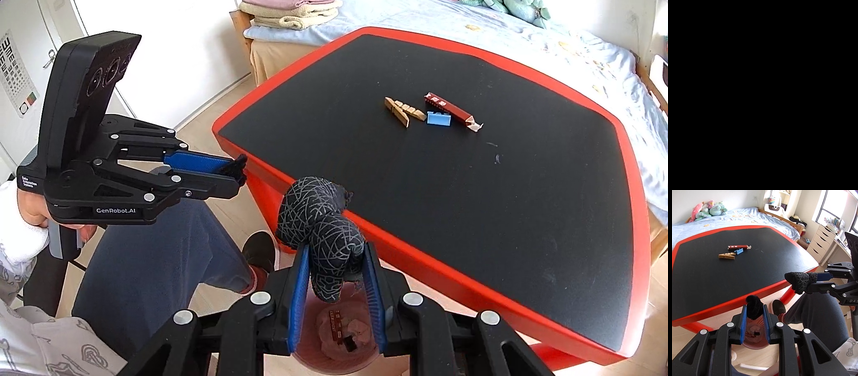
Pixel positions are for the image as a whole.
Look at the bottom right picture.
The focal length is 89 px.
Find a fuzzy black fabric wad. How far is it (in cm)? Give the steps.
Position in the image: (753, 308)
Edge pixels: (754, 295), (755, 319)
Size in pixels = sqrt((755 - 754)^2 + (319 - 295)^2) = 24 px
True size ≈ 3.3 cm
Depth = focal length * true size / size in pixels = 89 * 3.3 / 24 = 12.2 cm
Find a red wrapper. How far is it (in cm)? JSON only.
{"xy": [738, 246], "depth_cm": 32.7}
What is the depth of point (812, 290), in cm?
13.4
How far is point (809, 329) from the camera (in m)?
0.243
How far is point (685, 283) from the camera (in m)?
0.217
